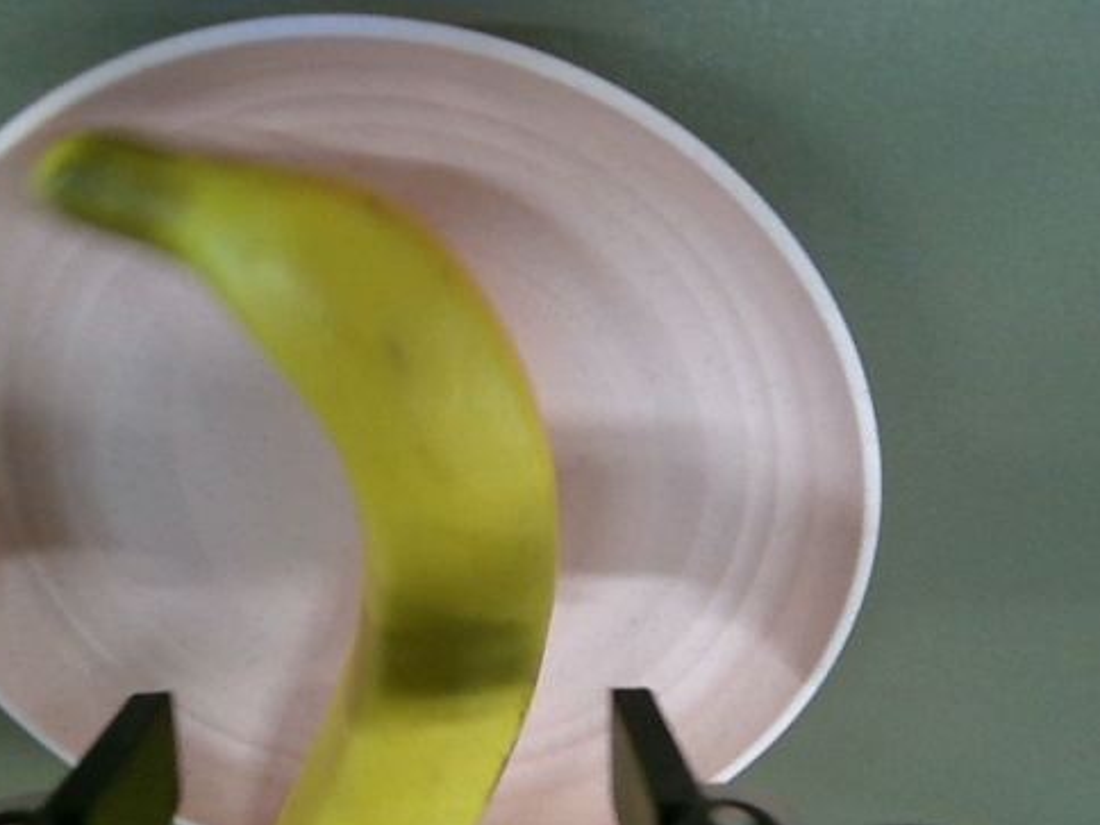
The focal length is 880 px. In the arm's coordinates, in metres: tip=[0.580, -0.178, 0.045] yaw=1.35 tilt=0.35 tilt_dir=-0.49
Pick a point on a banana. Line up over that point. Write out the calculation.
Banana: at (403, 510)
Where the gripper would land: (393, 719)
Offset right in the image ≈ 0.004 m
Offset up in the image ≈ 0.047 m
Image right, in the arm's axes = (cos(yaw), sin(yaw)) = (cos(1.35), sin(1.35)) = (0.219, 0.976)
Image up, in the arm's axes = (-sin(yaw), cos(yaw)) = (-0.976, 0.219)
Move = offset right × image right + offset up × image up = 0.004 × (0.219, 0.976) + 0.047 × (-0.976, 0.219) = (-0.045, 0.014) m
New position = tip + move = (0.580, -0.178) + (-0.045, 0.014) = (0.535, -0.164) m
Distance to move = √((-0.045)² + 0.014²) = 0.047 m
Lined up before moving (within 0.02 m)? 0.047 ≥ 0.02, so no
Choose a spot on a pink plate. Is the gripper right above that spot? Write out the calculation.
Pink plate: at (696, 442)
Where the gripper would land: (393, 719)
Offset right in the image ≈ 0.058 m
Offset up in the image ≈ 0.040 m
Image right, in the arm's axes = (cos(yaw), sin(yaw)) = (cos(1.35), sin(1.35)) = (0.219, 0.976)
Image up, in the arm's axes = (-sin(yaw), cos(yaw)) = (-0.976, 0.219)
Move = offset right × image right + offset up × image up = 0.058 × (0.219, 0.976) + 0.040 × (-0.976, 0.219) = (-0.026, 0.065) m
New position = tip + move = (0.580, -0.178) + (-0.026, 0.065) = (0.554, -0.113) m
Distance to move = √((-0.026)² + 0.065²) = 0.070 m
Lined up (within 0.02 m)? 0.070 ≥ 0.02, so no
